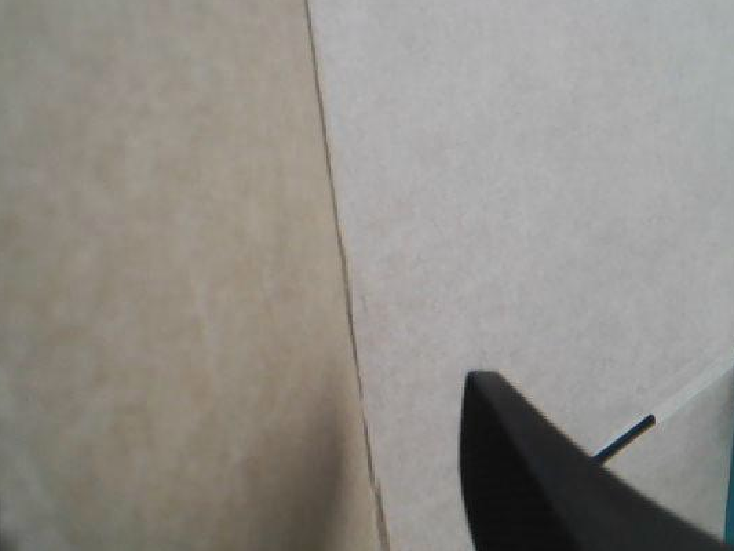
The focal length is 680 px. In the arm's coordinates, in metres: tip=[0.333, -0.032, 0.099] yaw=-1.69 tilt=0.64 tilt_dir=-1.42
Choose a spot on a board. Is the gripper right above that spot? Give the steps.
Board: pixel (525, 156)
Where the gripper would land: (293, 390)
Error right in the picture ~ 0.072 m
Error up in the picture ~ 0.041 m
Picture right, in the arm's axes = (cos(yaw), sin(yaw)) = (cos(-1.69), sin(-1.69)) = (-0.119, -0.993)
Picture up, in the arm's axes = (-sin(yaw), cos(yaw)) = (0.993, -0.119)
Move = error right * picture right + error up * picture up = 0.072 * (-0.119, -0.993) + 0.041 * (0.993, -0.119) = (0.032, -0.076) m
Target = tip + move = (0.333, -0.032) + (0.032, -0.076) = (0.365, -0.108) m
Distance to move = sqrt(0.032**2 + (-0.076)**2) = 0.082 m
Lined up (within 0.02 m)? 0.082 >= 0.02, so no
